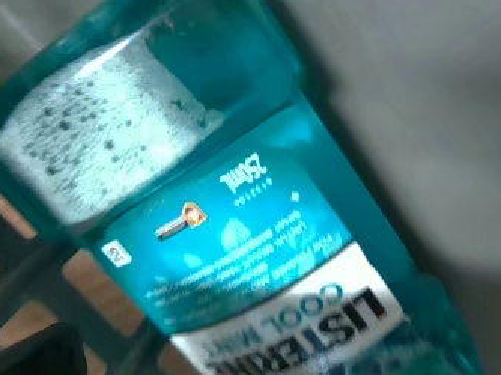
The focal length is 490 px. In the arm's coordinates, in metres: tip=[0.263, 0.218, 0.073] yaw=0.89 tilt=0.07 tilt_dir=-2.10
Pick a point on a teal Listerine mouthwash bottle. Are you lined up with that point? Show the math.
Teal Listerine mouthwash bottle: pixel (235, 231)
Where the gripper would land: (316, 274)
Error right in the image ≈ -0.019 m
Error up in the image ≈ 0.012 m
Image right, in the arm's axes = (cos(yaw), sin(yaw)) = (cos(0.89), sin(0.89)) = (0.629, 0.777)
Image up, in the arm's axes = (-sin(yaw), cos(yaw)) = (-0.777, 0.629)
Move = error right × image right + error up × image up = -0.019 × (0.629, 0.777) + 0.012 × (-0.777, 0.629) = (-0.021, -0.007) m
Goal = tip + move = (0.263, 0.218) + (-0.021, -0.007) = (0.242, 0.211) m
Distance to move = √((-0.021)² + (-0.007)²) = 0.022 m
Lined up (within 0.02 m)? 0.022 ≥ 0.02, so no
